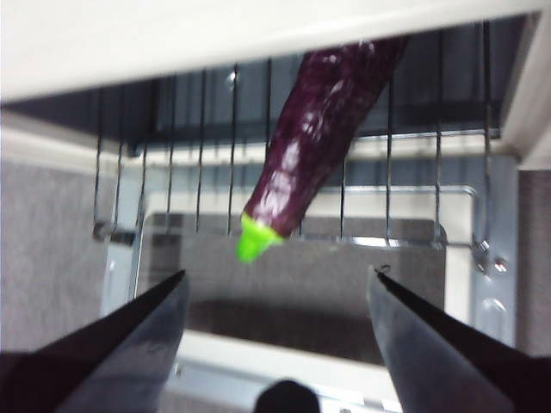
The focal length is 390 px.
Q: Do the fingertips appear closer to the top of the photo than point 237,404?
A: yes
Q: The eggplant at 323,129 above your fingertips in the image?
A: yes
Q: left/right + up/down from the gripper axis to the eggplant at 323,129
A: right by 0.7 in, up by 1.6 in
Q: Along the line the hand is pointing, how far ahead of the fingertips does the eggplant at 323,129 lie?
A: 2.6 in
